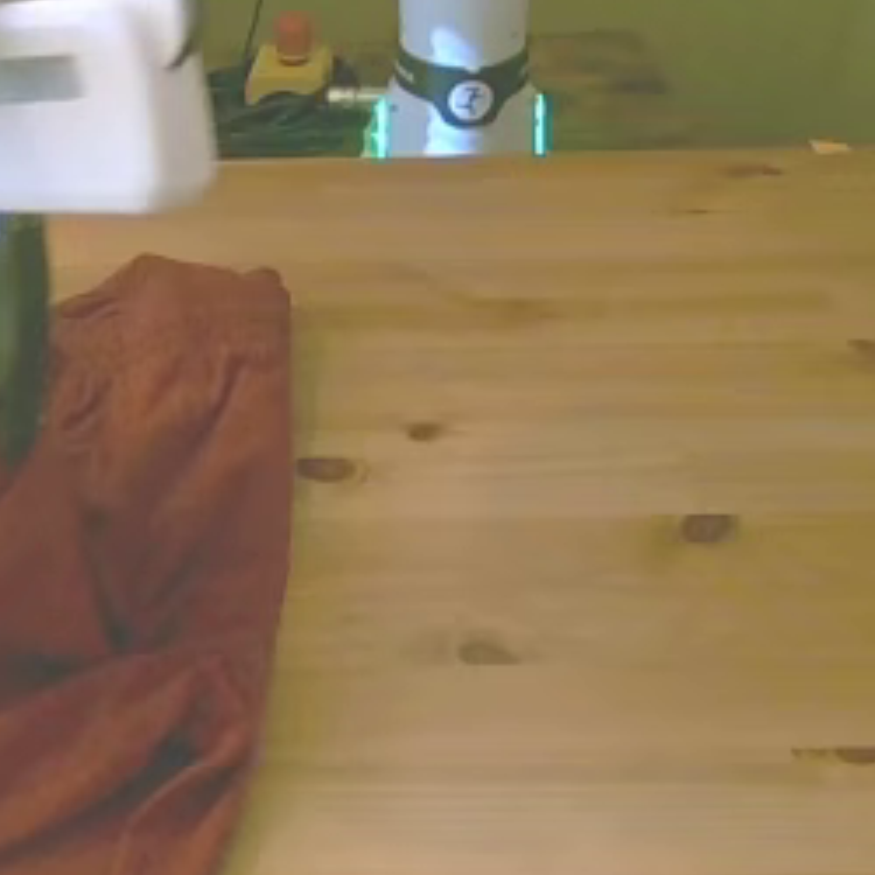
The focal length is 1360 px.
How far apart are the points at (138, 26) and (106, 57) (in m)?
0.015
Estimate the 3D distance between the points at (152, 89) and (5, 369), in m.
0.135
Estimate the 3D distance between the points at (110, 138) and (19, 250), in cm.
7.8
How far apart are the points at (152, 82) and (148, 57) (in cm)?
0.8
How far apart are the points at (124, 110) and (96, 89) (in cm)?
1.3
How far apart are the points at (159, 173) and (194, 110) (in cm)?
3.1
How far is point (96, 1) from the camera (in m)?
0.446
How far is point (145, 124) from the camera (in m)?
0.447
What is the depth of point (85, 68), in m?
0.453
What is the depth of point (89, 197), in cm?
46.5
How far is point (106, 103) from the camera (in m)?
0.451
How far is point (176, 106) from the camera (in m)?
0.459
